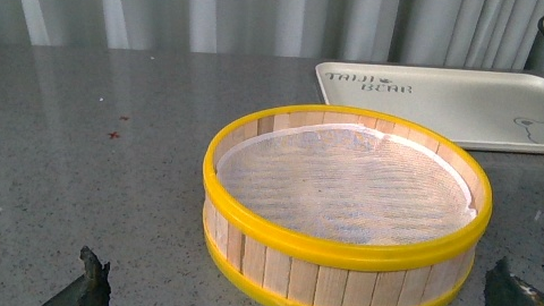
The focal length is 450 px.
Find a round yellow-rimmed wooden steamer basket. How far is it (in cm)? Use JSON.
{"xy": [319, 281], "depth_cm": 27.9}
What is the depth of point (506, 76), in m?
0.745
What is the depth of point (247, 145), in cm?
41.6
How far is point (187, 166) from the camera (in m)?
0.463
